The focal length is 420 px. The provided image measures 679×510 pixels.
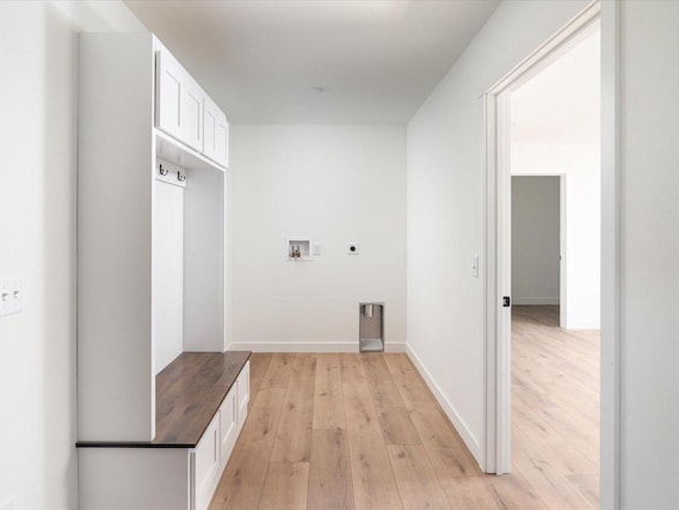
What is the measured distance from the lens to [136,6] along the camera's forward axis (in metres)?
2.25

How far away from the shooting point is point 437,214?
344 cm

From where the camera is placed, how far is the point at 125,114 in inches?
71.2

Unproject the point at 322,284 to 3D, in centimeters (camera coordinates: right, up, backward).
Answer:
(-19, -34, -473)

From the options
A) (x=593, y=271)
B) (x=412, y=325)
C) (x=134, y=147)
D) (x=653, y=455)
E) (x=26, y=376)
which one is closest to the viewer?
(x=653, y=455)

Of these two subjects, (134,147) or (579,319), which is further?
(579,319)

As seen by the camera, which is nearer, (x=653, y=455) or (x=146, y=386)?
(x=653, y=455)

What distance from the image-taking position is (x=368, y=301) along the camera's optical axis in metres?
4.73

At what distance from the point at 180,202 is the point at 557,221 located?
25.0 feet

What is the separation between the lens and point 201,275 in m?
3.05

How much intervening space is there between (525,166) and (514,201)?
2.54 m

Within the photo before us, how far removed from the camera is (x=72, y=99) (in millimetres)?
1776

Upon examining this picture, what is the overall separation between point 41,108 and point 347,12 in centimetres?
159

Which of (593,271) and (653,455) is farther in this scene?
(593,271)

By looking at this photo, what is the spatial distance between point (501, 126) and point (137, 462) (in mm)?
2453

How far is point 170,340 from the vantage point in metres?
2.86

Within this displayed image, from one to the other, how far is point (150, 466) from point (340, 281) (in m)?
3.11

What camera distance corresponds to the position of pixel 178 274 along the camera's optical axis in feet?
9.76

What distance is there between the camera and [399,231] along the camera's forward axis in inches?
187

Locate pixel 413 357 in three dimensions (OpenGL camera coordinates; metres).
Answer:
(0.78, -1.08, -4.35)

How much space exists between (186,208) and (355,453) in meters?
2.02

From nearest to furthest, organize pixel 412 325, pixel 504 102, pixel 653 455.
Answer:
pixel 653 455
pixel 504 102
pixel 412 325

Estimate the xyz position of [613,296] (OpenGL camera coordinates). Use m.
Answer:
(0.88, -0.13, -1.32)
